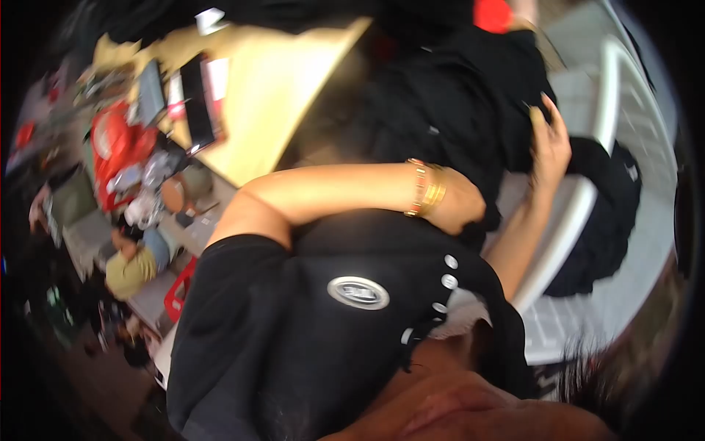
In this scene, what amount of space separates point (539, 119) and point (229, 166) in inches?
17.94

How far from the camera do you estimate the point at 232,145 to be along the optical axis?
300 millimetres

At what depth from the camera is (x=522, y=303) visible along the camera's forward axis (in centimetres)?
28.7

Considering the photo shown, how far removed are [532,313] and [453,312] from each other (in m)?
0.595

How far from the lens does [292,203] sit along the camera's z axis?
0.787ft

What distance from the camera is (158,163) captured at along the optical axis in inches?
17.69

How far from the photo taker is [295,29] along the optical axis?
0.206 meters

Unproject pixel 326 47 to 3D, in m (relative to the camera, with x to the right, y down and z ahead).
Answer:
(-0.027, -0.221, 0.220)

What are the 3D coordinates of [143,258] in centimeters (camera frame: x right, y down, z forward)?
(-131.1, 22.9, 98.4)

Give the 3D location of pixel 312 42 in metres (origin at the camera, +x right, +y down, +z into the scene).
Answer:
(-0.046, -0.231, 0.218)

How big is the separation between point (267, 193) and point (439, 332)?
225 millimetres

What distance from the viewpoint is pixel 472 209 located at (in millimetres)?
231

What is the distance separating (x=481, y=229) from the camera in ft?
0.956

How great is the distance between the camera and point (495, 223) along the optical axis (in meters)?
0.324

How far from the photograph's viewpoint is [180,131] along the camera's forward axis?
0.292 m
